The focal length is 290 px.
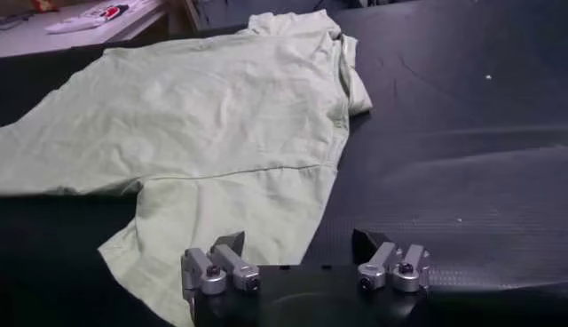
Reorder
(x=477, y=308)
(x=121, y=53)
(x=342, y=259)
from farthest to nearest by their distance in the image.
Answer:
1. (x=121, y=53)
2. (x=342, y=259)
3. (x=477, y=308)

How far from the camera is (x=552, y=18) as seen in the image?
0.405 meters

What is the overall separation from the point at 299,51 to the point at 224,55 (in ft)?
0.403

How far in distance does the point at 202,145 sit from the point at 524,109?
0.329m

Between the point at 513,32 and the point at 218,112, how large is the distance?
41.3 centimetres

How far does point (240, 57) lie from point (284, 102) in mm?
157

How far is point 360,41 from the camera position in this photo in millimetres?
448

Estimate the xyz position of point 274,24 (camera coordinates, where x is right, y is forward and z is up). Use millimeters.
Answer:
(-21, 541, 268)

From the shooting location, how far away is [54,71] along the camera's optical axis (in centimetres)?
57.4

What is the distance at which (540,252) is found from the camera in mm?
192

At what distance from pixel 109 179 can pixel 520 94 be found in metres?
0.435

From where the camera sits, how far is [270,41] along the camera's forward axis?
47.8 centimetres

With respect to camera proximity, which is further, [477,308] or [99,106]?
[99,106]

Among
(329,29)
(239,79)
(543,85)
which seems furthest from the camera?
(329,29)

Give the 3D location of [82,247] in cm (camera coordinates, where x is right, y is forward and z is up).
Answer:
(-18.0, 25.5, -7.0)

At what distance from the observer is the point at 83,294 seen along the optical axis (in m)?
0.225

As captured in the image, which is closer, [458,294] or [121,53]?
[458,294]

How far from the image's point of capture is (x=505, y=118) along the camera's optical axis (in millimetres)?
283

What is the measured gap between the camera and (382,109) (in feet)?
1.064

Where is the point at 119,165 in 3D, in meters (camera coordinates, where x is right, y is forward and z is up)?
(-0.176, 0.308, 0.003)

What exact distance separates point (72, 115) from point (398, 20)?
20.63 inches

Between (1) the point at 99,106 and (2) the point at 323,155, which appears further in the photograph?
(1) the point at 99,106

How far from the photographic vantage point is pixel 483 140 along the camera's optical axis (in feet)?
0.880
